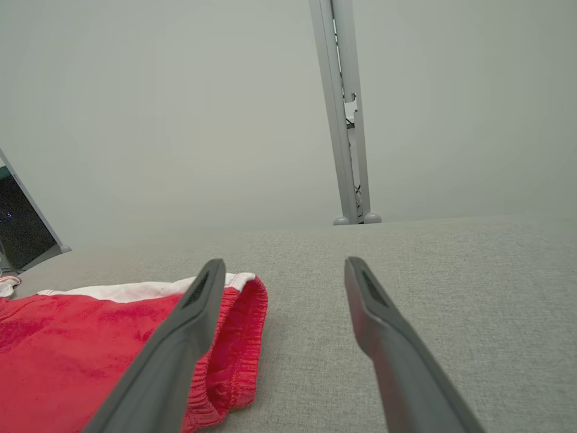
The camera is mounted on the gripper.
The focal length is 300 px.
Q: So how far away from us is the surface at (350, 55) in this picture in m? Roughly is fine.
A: Approximately 0.56 metres.
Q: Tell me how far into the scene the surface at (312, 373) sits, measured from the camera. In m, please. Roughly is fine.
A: About 0.21 metres from the camera.
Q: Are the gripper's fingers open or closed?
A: They're open.
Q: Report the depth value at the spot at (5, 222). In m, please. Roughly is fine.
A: It's about 1.16 metres away.
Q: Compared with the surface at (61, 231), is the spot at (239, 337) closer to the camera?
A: yes
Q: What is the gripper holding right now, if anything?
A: The gripper isn't holding anything between its fingers.
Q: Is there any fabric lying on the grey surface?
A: Yes, there is.
